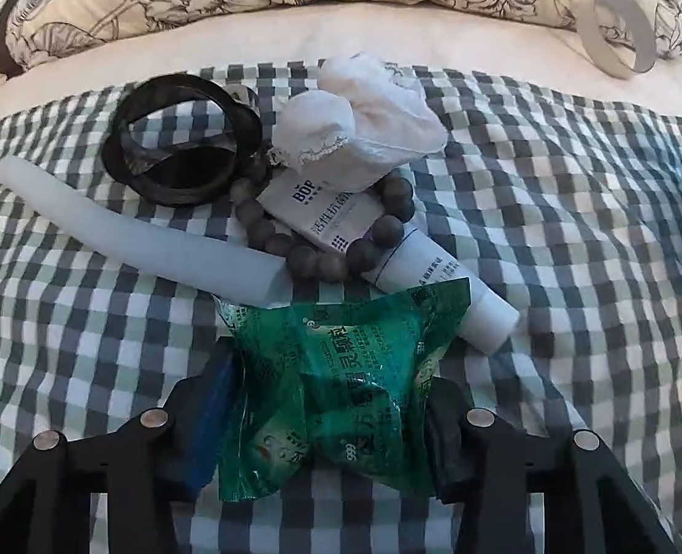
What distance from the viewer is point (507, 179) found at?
0.163 metres

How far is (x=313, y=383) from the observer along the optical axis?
9.3 cm

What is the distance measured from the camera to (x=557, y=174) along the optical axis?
6.40 inches

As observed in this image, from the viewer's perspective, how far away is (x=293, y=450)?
9.3 cm

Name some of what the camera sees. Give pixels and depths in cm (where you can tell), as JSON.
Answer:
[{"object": "white tube", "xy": [390, 248], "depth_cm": 13.6}, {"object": "checked cloth", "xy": [22, 352], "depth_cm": 11.8}, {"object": "pale foam stick", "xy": [145, 235], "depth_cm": 14.3}, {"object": "dark bead bracelet", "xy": [332, 259]}, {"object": "crumpled green packet", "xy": [339, 375], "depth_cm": 9.2}, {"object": "black ring", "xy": [183, 150]}]

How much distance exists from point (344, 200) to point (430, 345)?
0.237 feet

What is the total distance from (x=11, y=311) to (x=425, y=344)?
0.178 m

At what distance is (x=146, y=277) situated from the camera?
5.54 inches

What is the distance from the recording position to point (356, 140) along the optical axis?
0.114 meters

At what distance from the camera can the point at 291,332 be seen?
103mm

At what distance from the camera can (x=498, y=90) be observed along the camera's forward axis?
18.8 centimetres

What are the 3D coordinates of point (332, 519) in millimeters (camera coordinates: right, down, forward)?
(-1, 77, 102)

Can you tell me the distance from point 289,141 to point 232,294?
58 mm

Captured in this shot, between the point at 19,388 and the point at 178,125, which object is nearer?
the point at 19,388

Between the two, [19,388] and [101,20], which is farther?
[101,20]

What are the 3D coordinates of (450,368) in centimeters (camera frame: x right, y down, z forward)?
(3.9, 3.3, 12.9)

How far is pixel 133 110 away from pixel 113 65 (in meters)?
0.166

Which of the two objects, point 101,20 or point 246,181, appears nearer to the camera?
point 246,181
